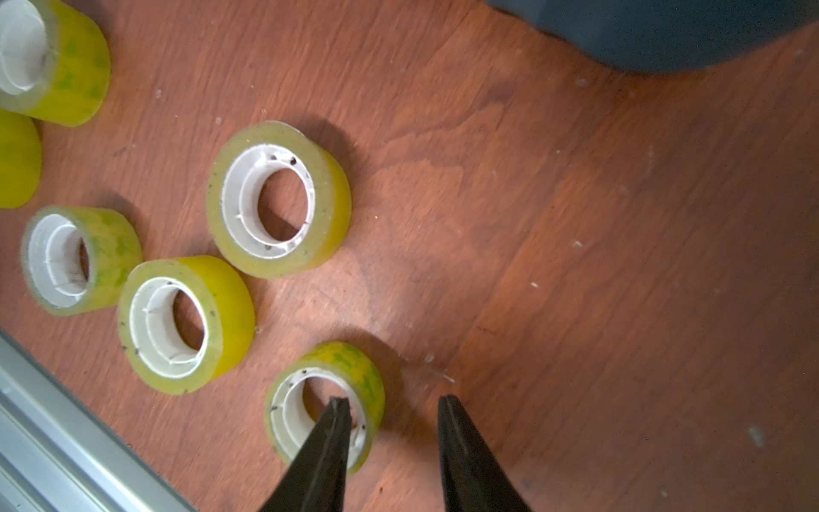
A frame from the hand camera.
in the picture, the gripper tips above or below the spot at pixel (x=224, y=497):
above
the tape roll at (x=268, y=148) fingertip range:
95mm
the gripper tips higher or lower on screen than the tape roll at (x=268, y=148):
lower
